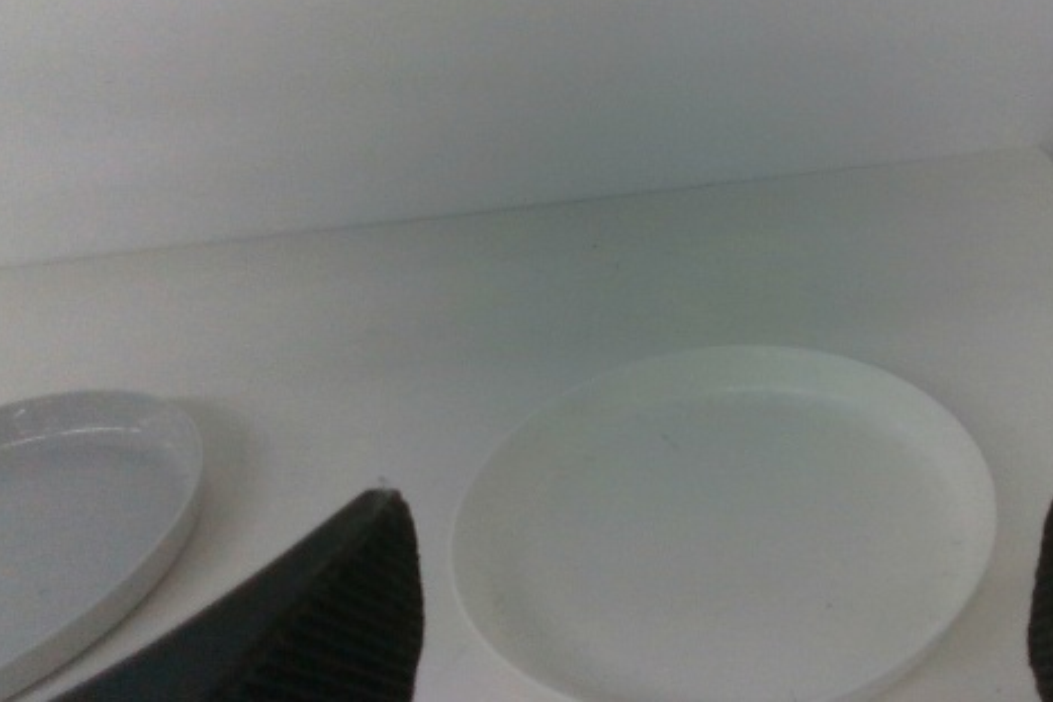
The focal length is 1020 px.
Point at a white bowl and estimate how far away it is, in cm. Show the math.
Location: (727, 518)
Edges: (455, 524), (995, 524)
Size in pixels = 995 - 455 = 540 px
Real size ≈ 18.1 cm
Depth = focal length * real size / size in pixels = 1020 * 18.1 / 540 = 34.2 cm
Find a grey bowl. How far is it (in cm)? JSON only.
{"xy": [55, 511], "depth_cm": 41.8}
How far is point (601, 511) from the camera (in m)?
0.37
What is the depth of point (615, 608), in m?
0.33
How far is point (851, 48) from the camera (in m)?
0.60
